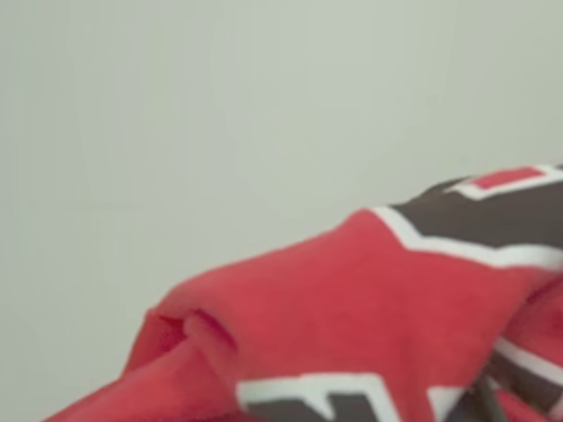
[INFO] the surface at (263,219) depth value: 57.9 cm
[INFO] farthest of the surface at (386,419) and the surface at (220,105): the surface at (220,105)
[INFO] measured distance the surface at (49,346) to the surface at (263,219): 18.8 cm
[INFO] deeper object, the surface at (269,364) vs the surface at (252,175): the surface at (252,175)
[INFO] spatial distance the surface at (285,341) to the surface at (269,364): 0.4 cm
